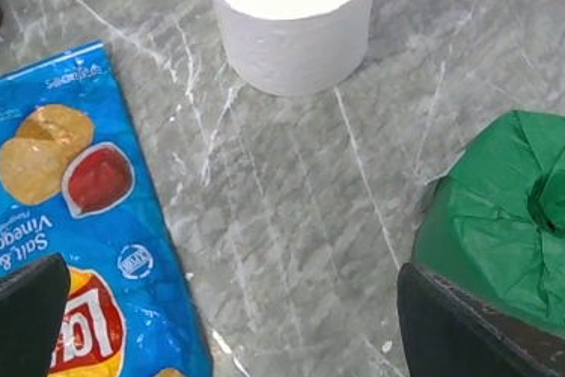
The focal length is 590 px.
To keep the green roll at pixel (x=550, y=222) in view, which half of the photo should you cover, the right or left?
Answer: left
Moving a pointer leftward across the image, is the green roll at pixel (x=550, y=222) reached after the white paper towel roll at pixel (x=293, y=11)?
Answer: no
